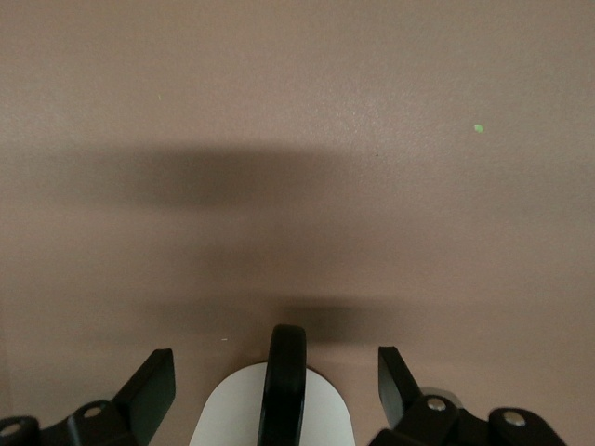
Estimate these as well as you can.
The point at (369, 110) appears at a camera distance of 182 mm.
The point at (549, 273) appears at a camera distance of 198 mm.
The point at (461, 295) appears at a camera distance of 201 mm.
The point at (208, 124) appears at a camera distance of 185 mm.
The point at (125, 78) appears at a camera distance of 181 mm.
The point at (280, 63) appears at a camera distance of 178 mm.
